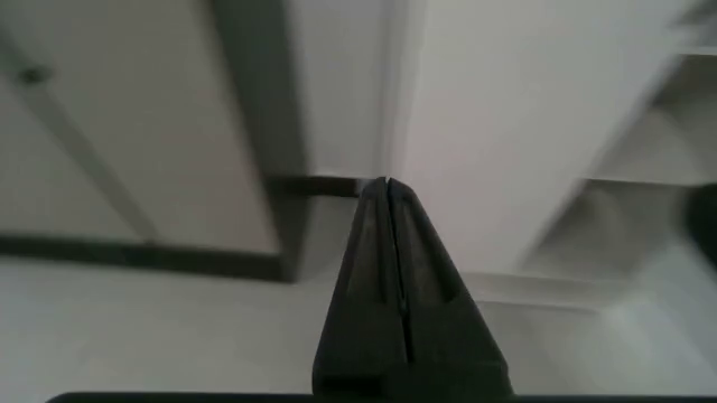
extra depth of pixel x=45, y=369 over pixel x=690, y=191: 19.3 cm
range delta pixel x=66, y=368 minus pixel x=271, y=122: 16.0 cm
pixel x=61, y=298 distance from viewpoint: 86.4 cm
direct distance pixel x=61, y=298–pixel x=271, y=122: 71.6 cm
